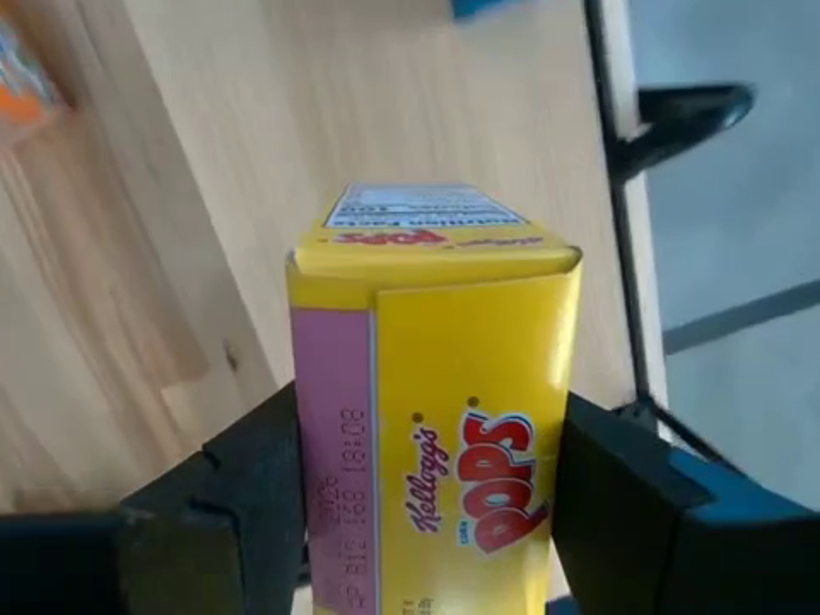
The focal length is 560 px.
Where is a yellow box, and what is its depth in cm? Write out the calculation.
Position in the image: (431, 279)
Endpoints: (299, 399), (564, 399)
Apparent size = 564 − 299 = 265 px
True size ≈ 4.2 cm
Distance = focal length × true size / apparent size = 560 × 4.2 / 265 = 8.9 cm
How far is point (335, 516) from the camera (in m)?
0.093
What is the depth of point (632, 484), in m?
0.068
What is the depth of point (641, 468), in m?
0.069
